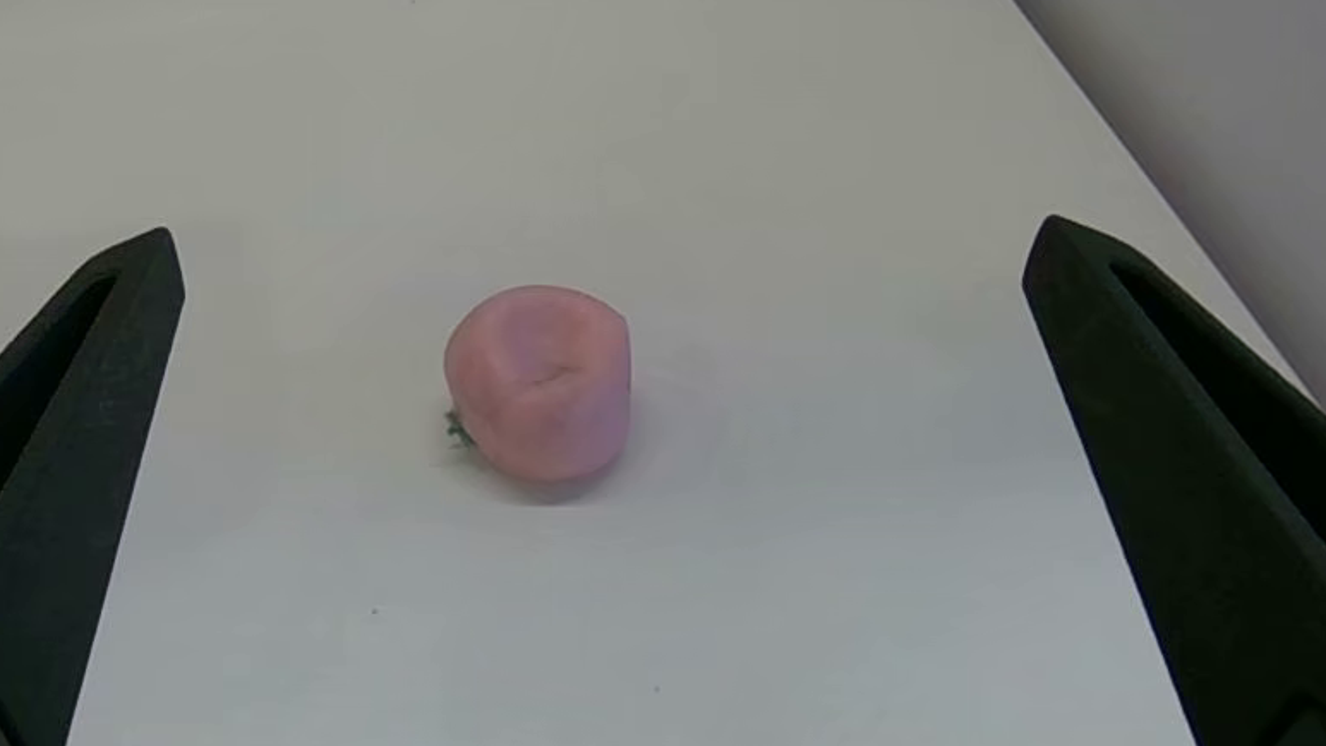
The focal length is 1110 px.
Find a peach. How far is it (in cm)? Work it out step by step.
Pixel: (537, 381)
Endpoints: (537, 285), (537, 487)
Size in the image = 487 − 285 = 202 px
Physical size ≈ 6.6 cm
Distance from the camera = focal length × physical size / size in the image = 1110 × 6.6 / 202 = 36.3 cm
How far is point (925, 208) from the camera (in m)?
0.484
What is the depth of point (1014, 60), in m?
0.584
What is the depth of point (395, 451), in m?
0.383
